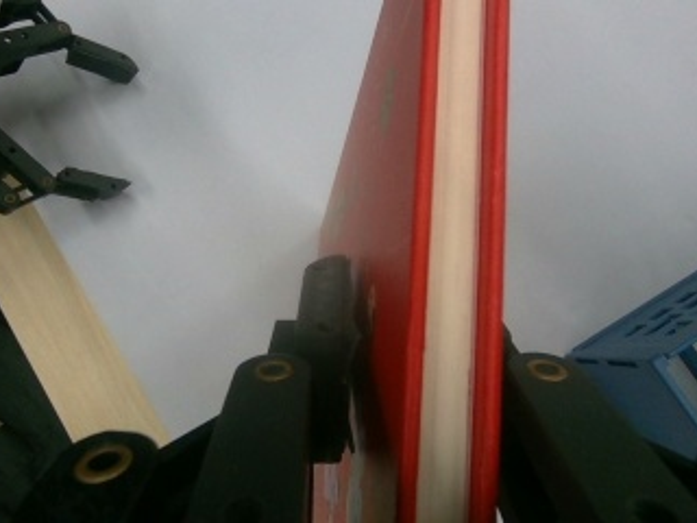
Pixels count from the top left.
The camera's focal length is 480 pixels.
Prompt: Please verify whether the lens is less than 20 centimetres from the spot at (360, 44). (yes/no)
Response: no

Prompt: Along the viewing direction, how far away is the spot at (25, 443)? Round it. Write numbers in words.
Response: thirty-nine centimetres

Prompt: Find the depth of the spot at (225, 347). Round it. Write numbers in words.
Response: thirty centimetres

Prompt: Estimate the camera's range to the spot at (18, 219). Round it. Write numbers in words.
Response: thirty-three centimetres

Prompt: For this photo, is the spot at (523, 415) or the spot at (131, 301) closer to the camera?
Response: the spot at (523, 415)

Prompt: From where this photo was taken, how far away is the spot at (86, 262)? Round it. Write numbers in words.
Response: thirty-one centimetres

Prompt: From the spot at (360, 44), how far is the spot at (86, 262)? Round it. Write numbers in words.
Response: twenty-four centimetres

